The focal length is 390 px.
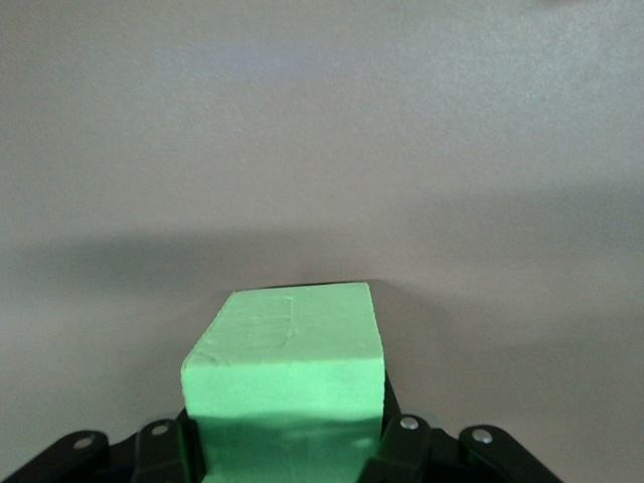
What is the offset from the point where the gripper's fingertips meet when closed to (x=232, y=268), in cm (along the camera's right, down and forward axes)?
(-3.2, -4.8, 1.7)

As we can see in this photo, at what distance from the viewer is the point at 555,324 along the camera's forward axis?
0.173m

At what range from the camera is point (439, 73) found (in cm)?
15.4

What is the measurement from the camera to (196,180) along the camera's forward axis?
17.3cm

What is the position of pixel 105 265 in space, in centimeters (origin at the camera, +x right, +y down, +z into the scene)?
(-10.6, 1.1, 18.7)

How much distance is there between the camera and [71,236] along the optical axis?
0.186 m

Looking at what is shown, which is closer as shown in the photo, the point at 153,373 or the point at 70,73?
the point at 70,73

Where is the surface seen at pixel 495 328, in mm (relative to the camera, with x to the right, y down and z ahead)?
(78, 39, 176)

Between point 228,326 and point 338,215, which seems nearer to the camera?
point 228,326

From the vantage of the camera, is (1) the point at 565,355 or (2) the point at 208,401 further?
(1) the point at 565,355

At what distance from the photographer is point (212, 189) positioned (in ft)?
0.569

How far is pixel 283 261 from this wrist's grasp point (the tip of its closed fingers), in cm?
5.4

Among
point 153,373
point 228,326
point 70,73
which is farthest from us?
point 153,373

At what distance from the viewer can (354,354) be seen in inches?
4.68

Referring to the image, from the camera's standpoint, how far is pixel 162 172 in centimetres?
17.4

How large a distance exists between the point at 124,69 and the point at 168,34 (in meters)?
0.025

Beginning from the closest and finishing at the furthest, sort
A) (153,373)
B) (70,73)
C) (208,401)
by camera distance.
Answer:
(208,401), (70,73), (153,373)

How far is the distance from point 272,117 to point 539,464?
14.8 cm

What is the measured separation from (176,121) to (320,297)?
0.098 metres

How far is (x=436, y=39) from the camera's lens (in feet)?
0.495

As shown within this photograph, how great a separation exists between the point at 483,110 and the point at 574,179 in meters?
0.047

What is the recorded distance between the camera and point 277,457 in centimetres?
12.6

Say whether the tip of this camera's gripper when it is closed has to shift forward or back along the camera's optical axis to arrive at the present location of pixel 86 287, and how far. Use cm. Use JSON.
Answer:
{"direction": "forward", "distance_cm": 2.7}

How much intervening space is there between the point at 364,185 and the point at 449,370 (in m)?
0.096

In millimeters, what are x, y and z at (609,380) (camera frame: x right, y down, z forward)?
(128, 62, 174)

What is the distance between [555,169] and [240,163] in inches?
5.18

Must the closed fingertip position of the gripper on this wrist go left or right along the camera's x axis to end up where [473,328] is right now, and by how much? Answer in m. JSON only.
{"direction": "right", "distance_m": 0.079}
